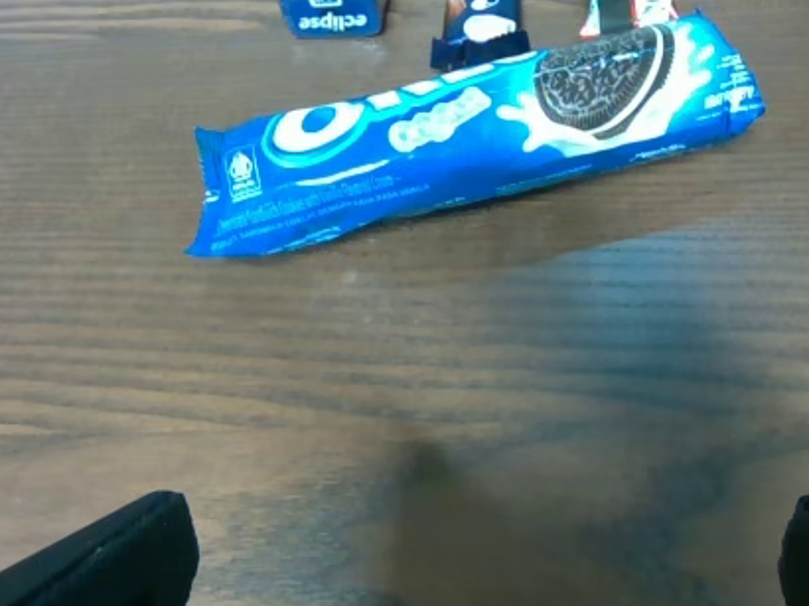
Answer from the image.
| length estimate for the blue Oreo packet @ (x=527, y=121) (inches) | 7 |
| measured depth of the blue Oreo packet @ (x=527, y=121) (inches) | 8 |
